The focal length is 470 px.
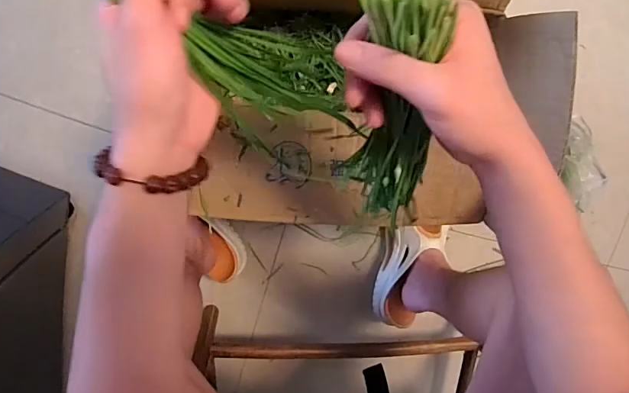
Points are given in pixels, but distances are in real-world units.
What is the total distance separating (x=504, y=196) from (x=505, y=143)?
1.79 inches

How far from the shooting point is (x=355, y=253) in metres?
0.933

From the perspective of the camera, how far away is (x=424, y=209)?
55.3 centimetres

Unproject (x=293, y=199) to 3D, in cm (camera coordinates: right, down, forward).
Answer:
(-2.5, 0.4, 56.0)

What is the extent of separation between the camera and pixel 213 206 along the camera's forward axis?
1.835 feet

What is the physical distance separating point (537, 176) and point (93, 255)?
27.1 centimetres

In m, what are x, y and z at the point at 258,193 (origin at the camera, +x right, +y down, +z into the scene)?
(-0.067, -0.003, 0.555)

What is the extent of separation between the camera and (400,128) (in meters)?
0.291

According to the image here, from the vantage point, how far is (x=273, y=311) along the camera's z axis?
95.7 cm

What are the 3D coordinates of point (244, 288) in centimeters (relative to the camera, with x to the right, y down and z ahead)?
(-14.2, 18.8, 93.6)

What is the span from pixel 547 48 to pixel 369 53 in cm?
31.5

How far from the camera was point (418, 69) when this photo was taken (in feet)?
0.792

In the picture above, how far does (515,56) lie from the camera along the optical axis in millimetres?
516

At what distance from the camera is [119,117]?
237 mm

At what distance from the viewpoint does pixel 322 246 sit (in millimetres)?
924

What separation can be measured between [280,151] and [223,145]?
0.223 feet

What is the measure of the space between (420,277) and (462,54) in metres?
0.604
